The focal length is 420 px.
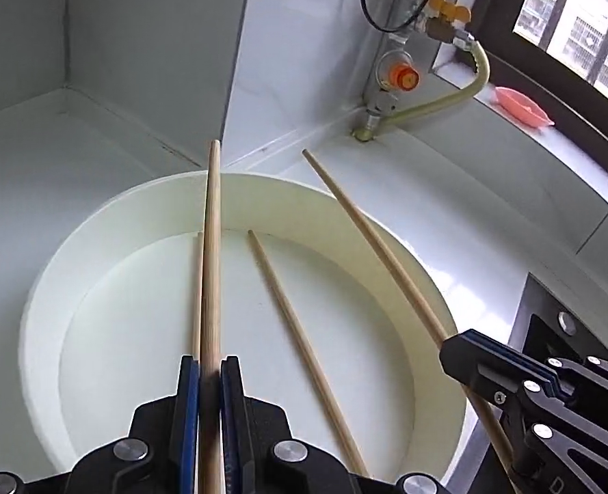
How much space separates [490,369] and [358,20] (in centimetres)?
43.5

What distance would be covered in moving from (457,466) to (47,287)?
1.116 feet

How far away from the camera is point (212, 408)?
11.2 cm

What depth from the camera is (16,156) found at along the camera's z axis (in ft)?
1.281

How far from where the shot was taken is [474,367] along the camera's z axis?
0.538ft

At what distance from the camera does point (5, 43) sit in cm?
34.3

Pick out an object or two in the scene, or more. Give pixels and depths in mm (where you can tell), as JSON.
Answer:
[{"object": "white basin", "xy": [45, 299], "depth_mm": 218}, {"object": "wooden chopstick", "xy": [213, 251]}]

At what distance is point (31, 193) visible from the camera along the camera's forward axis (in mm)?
361

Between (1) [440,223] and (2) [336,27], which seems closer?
(2) [336,27]

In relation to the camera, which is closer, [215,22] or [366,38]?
[215,22]

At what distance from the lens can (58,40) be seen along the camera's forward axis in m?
0.405

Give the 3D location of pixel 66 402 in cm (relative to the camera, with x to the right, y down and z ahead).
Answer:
(-14.6, 10.0, 22.0)

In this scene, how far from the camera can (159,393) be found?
248 mm

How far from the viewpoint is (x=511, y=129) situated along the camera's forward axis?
0.505 meters

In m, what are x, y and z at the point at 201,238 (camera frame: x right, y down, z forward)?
(-0.086, -0.008, 0.345)

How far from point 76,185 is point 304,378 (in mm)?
301

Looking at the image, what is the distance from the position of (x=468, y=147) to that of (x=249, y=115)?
33.1 cm

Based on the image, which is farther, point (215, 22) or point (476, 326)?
point (476, 326)
